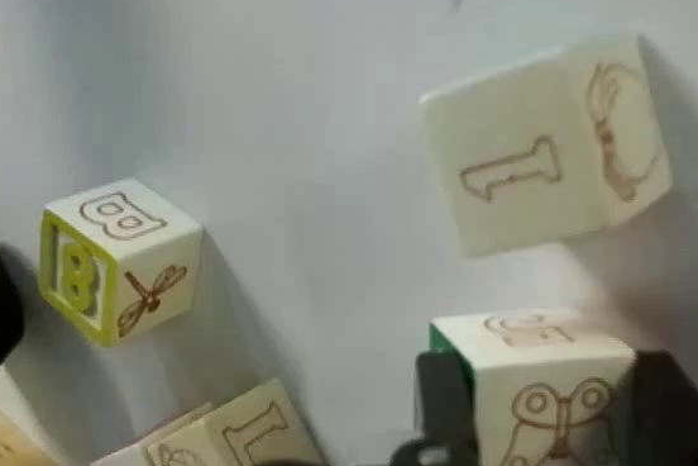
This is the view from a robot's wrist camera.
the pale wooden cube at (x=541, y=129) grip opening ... 4.0cm
